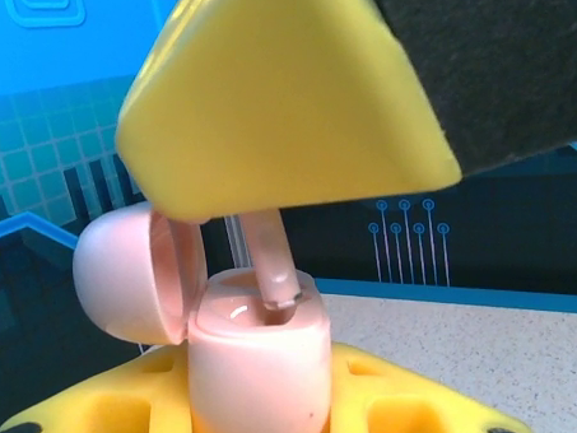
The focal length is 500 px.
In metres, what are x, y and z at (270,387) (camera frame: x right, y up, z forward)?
(-0.002, -0.021, 0.061)

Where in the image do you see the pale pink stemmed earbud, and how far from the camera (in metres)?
(275,265), 0.071 metres

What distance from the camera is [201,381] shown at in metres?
0.063

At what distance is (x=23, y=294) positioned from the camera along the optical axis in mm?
574

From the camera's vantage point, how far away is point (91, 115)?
65.8 cm

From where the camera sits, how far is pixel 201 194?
64 mm

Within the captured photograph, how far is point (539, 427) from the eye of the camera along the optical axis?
1.610ft

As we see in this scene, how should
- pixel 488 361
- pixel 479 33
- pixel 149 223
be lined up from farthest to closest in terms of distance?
pixel 488 361 > pixel 149 223 > pixel 479 33

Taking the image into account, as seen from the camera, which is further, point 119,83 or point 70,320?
point 119,83

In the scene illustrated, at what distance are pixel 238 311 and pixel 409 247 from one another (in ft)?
2.512

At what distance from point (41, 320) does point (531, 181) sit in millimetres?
665

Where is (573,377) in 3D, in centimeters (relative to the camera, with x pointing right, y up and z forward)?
(30.1, -16.9, 54.9)

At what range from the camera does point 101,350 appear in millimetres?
672

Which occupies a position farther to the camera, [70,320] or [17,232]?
[70,320]

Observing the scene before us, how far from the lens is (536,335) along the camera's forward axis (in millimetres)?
629

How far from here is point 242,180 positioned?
0.061 meters

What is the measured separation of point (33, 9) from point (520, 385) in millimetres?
713

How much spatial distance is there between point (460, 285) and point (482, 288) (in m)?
0.031
